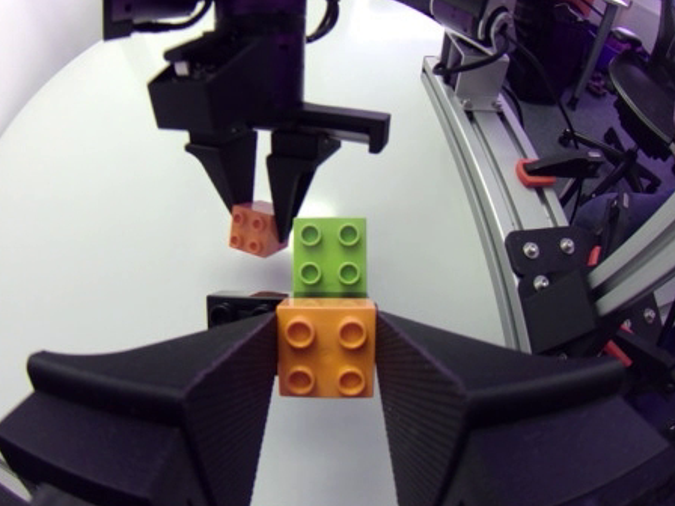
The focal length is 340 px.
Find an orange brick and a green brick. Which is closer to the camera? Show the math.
Orange brick: pixel (253, 238), depth ≈ 23.1 cm
Green brick: pixel (327, 238), depth ≈ 14.6 cm
Compare the depths: 14.6 < 23.1
Closer to the camera: green brick
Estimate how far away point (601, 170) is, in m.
1.21
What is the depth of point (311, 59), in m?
0.46
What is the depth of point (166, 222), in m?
0.33
